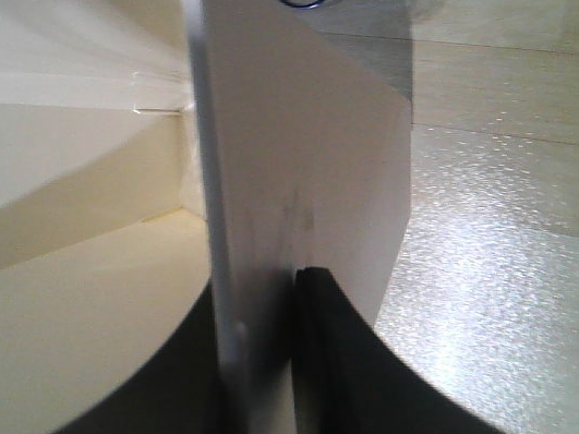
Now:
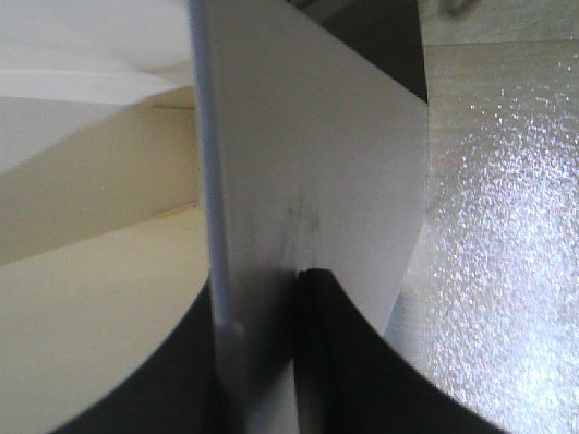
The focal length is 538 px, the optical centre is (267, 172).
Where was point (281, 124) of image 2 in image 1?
moved
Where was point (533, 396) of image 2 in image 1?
[451, 275]
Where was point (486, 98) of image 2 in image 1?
[442, 78]
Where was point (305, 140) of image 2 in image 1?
moved
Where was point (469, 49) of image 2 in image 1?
[435, 45]
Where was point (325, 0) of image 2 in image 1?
out of view
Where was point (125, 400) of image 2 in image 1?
on the gripper
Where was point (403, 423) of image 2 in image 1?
on the gripper
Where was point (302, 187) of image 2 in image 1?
moved
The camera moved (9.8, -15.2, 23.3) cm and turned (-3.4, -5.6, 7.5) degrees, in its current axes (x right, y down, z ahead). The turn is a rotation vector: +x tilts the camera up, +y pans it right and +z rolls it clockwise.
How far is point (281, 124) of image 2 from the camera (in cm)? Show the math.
Match in image 1: it moved, so can't triangulate
Depth: about 8.1 cm
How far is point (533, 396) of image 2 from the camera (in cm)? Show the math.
Match in image 1: (451, 275)
Lens distortion: small
Corrected for the turn = (451, 275) rotated by (3.4, 5.6, -7.5) degrees = (520, 217)
Shift in y = 217 - 396 = -179 px
Pixels from centre = 217 - 172 = 45 px
Depth = (focal length * move down - pixels from centre * move ahead) / shift = (538 * (-15.2) - 45 * 23.3) / (-179) = (-8177.6 - 1048.5) / (-179) = -9226.1 / (-179) = 51.5 cm
